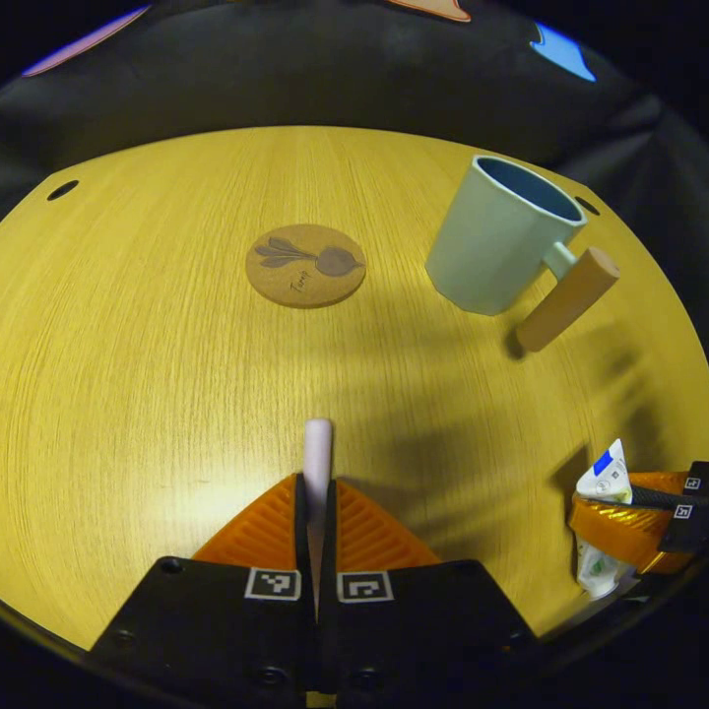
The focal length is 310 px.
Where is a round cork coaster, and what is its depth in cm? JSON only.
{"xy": [305, 262], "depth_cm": 20.1}
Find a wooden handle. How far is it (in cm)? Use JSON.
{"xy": [577, 293], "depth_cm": 11.0}
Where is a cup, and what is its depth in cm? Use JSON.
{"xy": [511, 223], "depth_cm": 12.6}
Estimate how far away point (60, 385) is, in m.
0.15
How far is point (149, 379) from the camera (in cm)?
16.1
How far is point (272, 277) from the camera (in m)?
0.19
